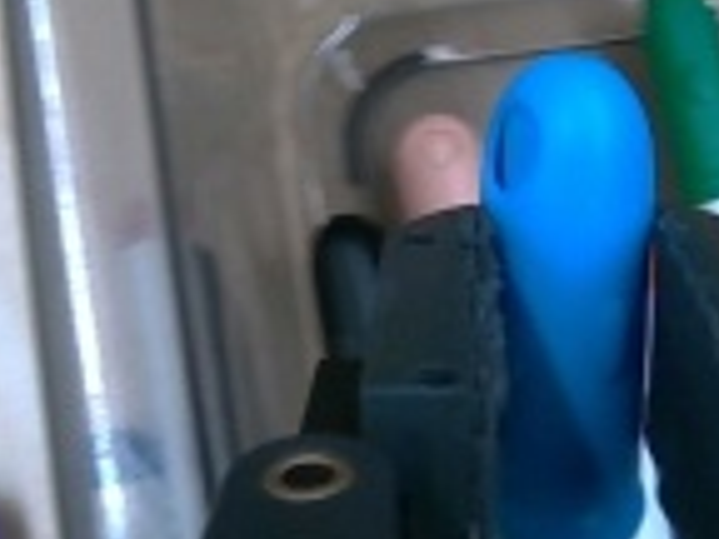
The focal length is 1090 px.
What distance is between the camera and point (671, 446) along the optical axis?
0.089m

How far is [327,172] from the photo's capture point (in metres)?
0.213

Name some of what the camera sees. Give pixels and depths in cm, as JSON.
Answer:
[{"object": "white marker", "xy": [566, 157], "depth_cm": 9.7}]

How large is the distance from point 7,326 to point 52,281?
0.011m

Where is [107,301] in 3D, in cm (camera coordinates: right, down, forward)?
(-4.6, 0.6, 20.7)

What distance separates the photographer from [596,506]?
0.313 ft

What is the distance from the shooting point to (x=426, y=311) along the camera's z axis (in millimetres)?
85

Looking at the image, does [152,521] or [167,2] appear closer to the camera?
[152,521]

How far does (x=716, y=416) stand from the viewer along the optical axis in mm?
78

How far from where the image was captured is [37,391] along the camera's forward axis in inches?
7.98

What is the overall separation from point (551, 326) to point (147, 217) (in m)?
0.128

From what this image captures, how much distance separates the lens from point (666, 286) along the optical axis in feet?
0.304

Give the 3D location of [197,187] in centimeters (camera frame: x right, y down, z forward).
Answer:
(-3.0, -1.6, 21.2)

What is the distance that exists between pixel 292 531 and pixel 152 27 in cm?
16.9

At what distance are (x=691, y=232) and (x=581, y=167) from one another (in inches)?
0.45

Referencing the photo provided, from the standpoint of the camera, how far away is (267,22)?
22.0cm

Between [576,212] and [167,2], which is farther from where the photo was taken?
[167,2]

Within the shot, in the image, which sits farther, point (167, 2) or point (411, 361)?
point (167, 2)
